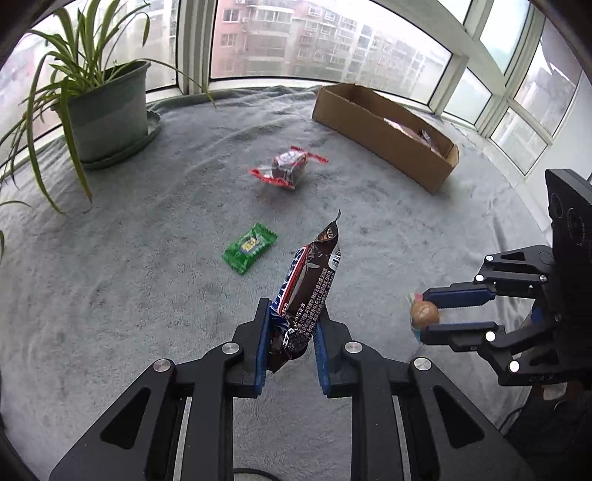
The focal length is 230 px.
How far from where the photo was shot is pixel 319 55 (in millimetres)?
405

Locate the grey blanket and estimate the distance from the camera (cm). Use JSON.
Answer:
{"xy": [147, 296], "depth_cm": 14.9}

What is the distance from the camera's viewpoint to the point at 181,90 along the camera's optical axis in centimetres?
32.8

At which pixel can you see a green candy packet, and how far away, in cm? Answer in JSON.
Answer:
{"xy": [250, 247], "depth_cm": 18.6}

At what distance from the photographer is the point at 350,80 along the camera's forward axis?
0.50 meters

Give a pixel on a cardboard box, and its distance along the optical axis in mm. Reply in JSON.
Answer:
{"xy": [384, 135], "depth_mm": 294}

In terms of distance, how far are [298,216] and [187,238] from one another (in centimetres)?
10.6

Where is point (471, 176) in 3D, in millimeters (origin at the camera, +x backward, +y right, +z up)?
(-415, 448, 171)

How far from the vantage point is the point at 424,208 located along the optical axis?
279 millimetres

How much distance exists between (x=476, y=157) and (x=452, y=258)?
2.056ft

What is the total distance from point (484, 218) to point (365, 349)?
43.2cm

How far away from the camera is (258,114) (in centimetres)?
33.4

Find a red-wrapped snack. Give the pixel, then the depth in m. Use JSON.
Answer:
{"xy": [289, 170], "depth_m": 0.216}

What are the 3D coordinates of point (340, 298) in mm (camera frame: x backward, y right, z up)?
(-182, 41, -44)

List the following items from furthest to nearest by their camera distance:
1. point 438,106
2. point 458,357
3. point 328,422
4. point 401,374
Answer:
point 438,106
point 458,357
point 328,422
point 401,374

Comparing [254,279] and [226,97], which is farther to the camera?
[226,97]

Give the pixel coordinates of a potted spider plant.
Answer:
(105, 111)

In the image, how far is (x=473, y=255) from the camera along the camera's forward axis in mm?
247

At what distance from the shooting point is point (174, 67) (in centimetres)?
29.4

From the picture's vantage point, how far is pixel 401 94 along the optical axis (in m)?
0.60

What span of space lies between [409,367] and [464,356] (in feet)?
0.61

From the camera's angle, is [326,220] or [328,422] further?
[326,220]
